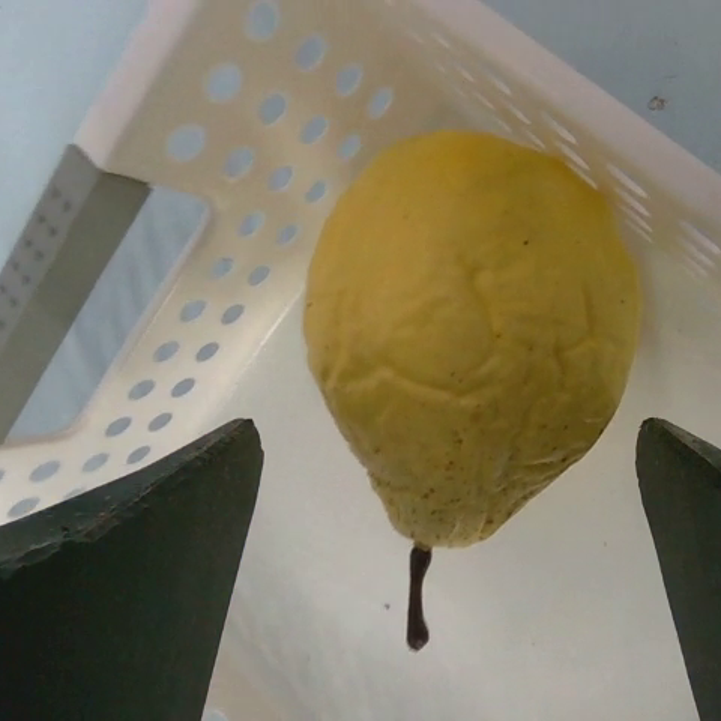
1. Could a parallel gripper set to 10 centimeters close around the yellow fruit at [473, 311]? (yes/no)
Yes.
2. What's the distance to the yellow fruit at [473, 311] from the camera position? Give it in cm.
Around 11.6 centimeters.
